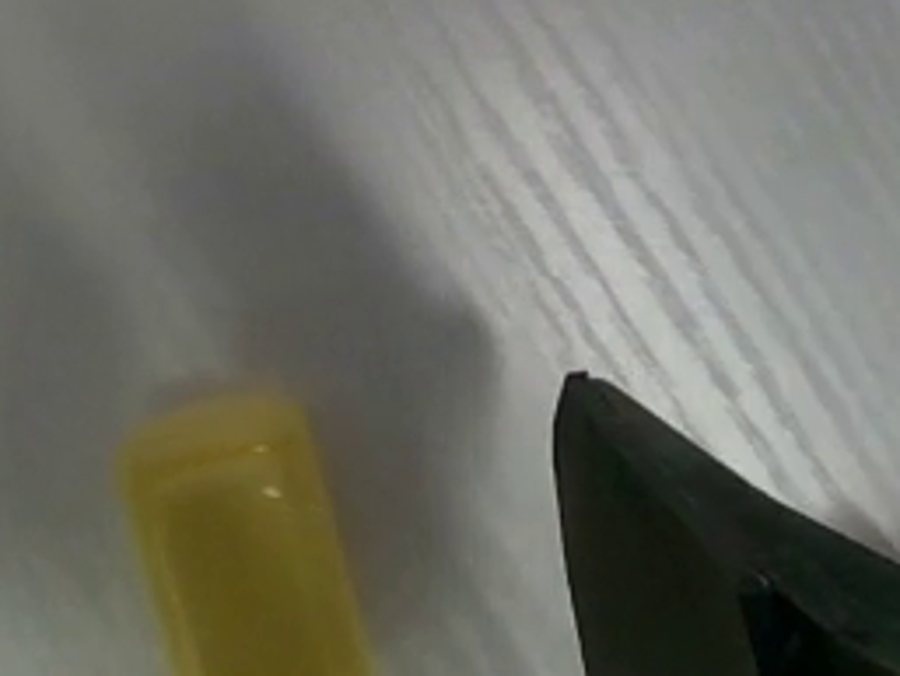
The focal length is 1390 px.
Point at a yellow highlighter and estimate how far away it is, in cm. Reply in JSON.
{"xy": [222, 485], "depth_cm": 15.6}
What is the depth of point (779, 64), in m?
0.17
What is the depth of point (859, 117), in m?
0.17
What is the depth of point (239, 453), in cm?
15.7
